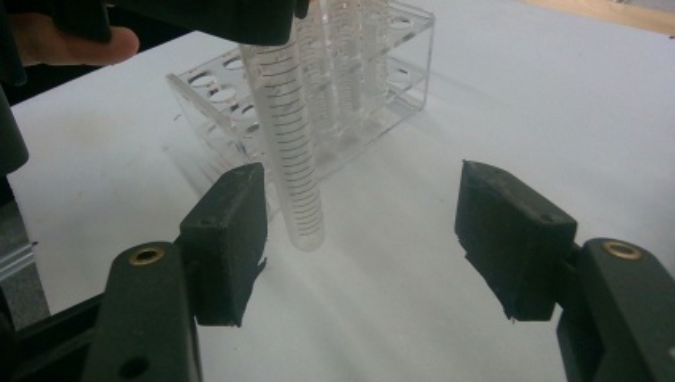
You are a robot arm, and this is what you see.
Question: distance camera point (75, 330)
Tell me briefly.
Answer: Depth: 6.3 cm.

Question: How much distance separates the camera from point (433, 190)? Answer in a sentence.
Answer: I'd say 22.2 cm.

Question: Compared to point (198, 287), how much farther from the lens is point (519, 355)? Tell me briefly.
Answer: Something like 8.2 cm.

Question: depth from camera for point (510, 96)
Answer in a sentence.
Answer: I'd estimate 27.6 cm.

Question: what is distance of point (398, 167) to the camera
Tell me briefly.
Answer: Roughly 23.7 cm.

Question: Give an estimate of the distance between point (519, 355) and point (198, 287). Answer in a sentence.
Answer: I get 14.9 cm.

